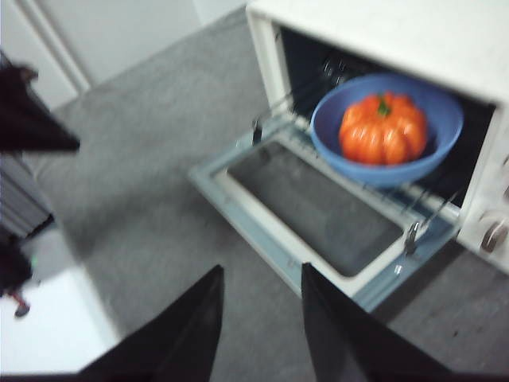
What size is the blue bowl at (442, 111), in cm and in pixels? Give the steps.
True span ≈ 13.5 cm
Edge pixels: (317, 107), (449, 151)
Apparent span = √((449 − 317)² + (151 − 107)²) = 139 px
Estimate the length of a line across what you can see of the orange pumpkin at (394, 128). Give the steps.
True span ≈ 7.6 cm
Edge pixels: (340, 128), (425, 128)
Apparent span = 425 − 340 = 85 px
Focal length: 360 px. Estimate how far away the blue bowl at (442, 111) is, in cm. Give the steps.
Distance from the camera = focal length × true span / apparent span = 360 × 13.5 / 139 = 35.0 cm
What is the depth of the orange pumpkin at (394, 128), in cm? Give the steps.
Distance from the camera = focal length × true span / apparent span = 360 × 7.6 / 85 = 32.2 cm
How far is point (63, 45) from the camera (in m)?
1.167
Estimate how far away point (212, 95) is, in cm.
66.1
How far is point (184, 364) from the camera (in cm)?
8.0
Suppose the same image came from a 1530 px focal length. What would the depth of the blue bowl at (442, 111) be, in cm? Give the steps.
Distance from the camera = focal length × true span / apparent span = 1530 × 13.5 / 139 = 148.6 cm
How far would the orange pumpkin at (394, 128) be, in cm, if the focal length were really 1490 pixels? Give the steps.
Distance from the camera = focal length × true span / apparent span = 1490 × 7.6 / 85 = 133.2 cm
